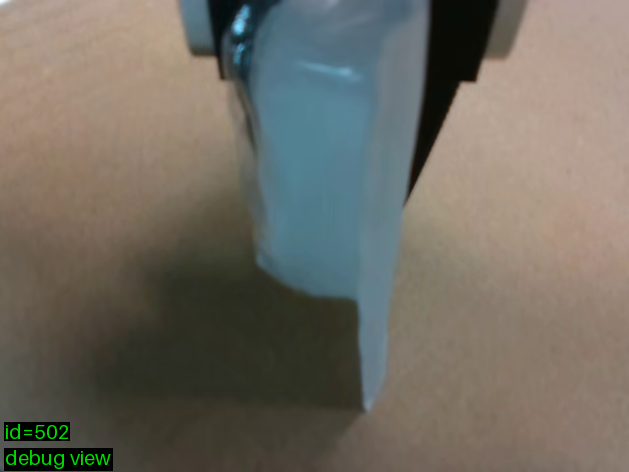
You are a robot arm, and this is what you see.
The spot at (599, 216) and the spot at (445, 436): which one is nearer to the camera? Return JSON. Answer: {"value": "spot at (445, 436)"}
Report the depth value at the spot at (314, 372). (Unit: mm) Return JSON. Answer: {"value_mm": 106}
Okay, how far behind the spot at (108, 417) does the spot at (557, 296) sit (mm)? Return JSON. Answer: {"value_mm": 29}
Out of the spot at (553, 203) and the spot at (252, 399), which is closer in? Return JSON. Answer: {"value": "spot at (252, 399)"}
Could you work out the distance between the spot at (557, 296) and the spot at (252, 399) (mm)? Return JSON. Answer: {"value_mm": 66}
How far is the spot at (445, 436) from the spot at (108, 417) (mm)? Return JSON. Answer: {"value_mm": 55}
